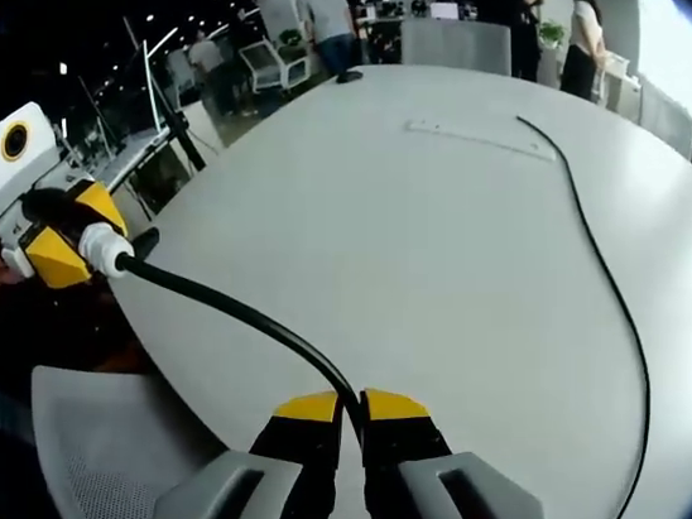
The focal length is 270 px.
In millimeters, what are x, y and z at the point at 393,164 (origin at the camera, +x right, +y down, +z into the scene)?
(77, -153, 407)

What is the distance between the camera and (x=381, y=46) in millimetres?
1961

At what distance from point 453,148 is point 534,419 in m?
0.42

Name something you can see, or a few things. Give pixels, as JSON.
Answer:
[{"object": "gland", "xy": [106, 253]}, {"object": "cable", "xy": [240, 315]}]

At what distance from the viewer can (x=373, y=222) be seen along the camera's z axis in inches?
13.21

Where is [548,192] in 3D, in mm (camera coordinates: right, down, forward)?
(303, -101, 306)

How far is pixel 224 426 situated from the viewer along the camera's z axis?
21.0 cm

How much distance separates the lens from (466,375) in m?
0.20

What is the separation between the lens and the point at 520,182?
0.33 m

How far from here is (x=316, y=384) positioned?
226 millimetres

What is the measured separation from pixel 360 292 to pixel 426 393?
0.405ft

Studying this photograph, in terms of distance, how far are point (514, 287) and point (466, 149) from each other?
0.903ft

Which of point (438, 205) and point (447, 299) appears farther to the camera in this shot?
point (438, 205)

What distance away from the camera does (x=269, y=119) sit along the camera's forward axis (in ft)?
2.27

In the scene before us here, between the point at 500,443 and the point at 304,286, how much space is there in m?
0.26

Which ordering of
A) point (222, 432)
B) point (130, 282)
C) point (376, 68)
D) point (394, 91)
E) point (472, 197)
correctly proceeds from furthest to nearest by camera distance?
1. point (376, 68)
2. point (394, 91)
3. point (130, 282)
4. point (472, 197)
5. point (222, 432)

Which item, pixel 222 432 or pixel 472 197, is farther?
pixel 472 197

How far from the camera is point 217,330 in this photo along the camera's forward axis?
0.932 feet
